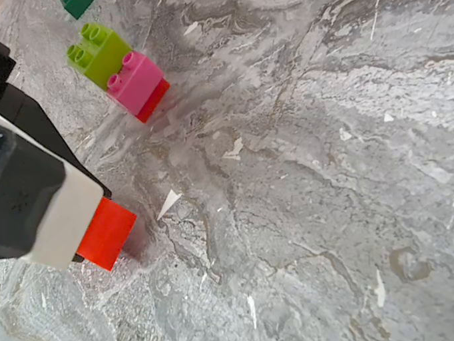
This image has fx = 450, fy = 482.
1. If this photo were printed on thin paper and viewed from the printed side, on which side would the lime green brick at column 96, row 56 be: left or right?
left
2. Which of the image's two halves, left or right, should you print if you want the lime green brick at column 96, row 56 in the print?
left
